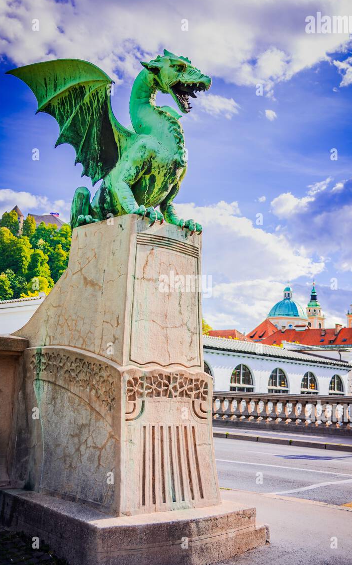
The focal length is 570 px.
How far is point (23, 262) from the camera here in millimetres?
79487

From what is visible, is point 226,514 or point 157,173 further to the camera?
point 157,173

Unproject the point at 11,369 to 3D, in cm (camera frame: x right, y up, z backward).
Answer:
(-157, -83, -544)

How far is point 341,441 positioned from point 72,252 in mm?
11462

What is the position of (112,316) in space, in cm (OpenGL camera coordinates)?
(-49, -27, -443)

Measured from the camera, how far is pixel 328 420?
57.2 ft

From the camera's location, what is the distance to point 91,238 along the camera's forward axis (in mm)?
5042

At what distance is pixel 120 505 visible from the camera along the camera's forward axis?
3930 millimetres

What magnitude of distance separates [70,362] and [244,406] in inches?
610

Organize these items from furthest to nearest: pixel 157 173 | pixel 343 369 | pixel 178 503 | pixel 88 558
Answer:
pixel 343 369
pixel 157 173
pixel 178 503
pixel 88 558

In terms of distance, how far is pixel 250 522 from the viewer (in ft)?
14.3

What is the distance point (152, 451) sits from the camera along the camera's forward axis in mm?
4252

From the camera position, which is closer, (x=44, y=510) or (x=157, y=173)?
(x=44, y=510)

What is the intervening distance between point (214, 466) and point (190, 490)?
330mm

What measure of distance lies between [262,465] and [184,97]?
7080mm

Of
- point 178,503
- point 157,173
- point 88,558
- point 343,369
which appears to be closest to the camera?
point 88,558

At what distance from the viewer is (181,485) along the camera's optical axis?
4.31 meters

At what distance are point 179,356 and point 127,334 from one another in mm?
557

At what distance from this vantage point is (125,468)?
160 inches

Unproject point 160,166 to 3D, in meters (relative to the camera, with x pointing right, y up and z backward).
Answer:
(-0.14, 1.05, -5.24)

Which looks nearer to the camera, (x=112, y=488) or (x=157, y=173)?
(x=112, y=488)

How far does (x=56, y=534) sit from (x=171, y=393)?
131cm

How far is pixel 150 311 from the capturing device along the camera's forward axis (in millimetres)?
4514
